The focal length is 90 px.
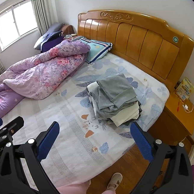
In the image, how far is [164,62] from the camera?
0.611 m

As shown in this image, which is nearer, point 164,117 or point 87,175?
point 87,175

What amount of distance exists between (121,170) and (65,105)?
0.815m

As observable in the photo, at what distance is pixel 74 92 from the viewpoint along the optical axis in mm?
733

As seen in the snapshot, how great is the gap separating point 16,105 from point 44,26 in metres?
2.425

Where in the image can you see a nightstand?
(176, 117)

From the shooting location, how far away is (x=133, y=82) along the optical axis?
759mm

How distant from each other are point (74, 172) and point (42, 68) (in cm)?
85.7

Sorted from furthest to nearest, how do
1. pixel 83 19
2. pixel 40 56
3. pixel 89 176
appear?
pixel 83 19 > pixel 40 56 > pixel 89 176

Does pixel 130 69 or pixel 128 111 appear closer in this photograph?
pixel 128 111

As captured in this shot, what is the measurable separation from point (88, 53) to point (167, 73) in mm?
860

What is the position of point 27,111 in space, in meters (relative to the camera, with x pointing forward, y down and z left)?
(0.643, 0.124, 0.619)

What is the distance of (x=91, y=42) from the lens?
1097 mm

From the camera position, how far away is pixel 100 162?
16.31 inches

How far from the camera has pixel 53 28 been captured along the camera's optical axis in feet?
5.508

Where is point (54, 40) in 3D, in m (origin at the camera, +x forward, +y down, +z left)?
(1.456, -1.126, 0.829)

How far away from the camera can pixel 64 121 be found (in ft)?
1.912

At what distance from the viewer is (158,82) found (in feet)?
2.354
